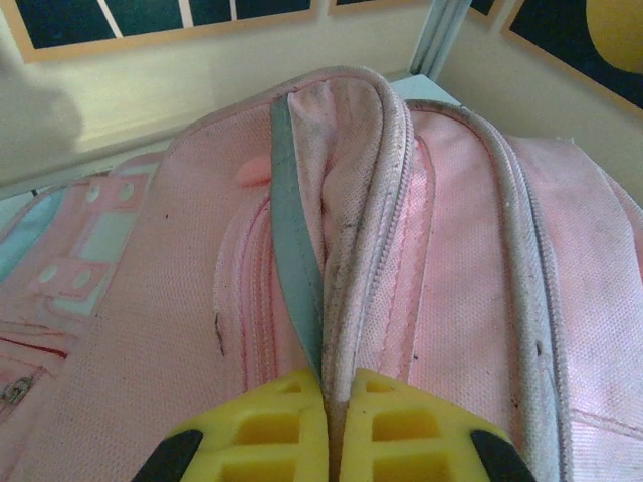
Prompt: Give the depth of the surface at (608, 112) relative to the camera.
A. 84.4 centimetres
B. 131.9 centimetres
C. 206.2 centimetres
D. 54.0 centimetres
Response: D

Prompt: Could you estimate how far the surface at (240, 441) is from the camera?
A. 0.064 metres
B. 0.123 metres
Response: A

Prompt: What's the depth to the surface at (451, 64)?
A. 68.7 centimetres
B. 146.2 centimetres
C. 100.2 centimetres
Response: A

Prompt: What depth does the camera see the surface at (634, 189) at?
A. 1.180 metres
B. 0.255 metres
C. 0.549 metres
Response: C

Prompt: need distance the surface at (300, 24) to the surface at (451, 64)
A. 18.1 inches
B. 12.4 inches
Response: B

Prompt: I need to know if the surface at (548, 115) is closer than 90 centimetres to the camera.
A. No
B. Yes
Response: B

